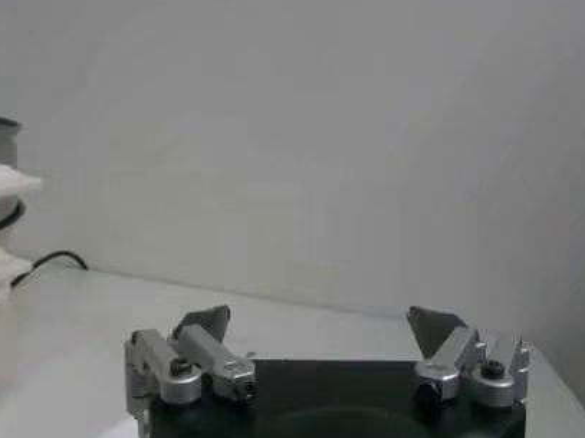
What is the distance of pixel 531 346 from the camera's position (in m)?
0.590

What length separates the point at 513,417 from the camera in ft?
0.458

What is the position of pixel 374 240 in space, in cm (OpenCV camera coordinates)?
(10.4, 2.7, 59.8)

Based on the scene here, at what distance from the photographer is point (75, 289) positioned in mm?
567

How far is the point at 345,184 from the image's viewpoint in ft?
1.929

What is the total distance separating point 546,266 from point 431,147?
20.1 cm

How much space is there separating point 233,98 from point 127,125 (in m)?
0.155

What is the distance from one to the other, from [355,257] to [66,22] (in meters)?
0.491

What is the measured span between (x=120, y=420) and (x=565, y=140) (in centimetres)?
53.2

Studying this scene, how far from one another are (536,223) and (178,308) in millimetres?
436

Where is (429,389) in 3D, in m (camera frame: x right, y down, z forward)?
(0.043, 0.053, 0.147)

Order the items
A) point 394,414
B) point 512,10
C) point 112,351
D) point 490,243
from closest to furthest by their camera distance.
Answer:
1. point 394,414
2. point 112,351
3. point 512,10
4. point 490,243

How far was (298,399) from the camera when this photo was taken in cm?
14.5

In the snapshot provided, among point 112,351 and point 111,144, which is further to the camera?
point 111,144

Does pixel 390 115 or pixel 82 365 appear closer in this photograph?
pixel 82 365

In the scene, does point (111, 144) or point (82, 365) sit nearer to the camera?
point (82, 365)

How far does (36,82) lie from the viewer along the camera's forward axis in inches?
25.38

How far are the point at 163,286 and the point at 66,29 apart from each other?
36.4cm

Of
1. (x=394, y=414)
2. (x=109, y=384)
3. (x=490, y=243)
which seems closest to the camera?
(x=394, y=414)

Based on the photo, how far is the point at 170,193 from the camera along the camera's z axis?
63.9 centimetres

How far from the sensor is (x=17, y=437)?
34.3 cm

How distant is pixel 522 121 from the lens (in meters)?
0.529

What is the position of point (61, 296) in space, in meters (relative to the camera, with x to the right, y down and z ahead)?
(-0.267, 0.089, 0.547)
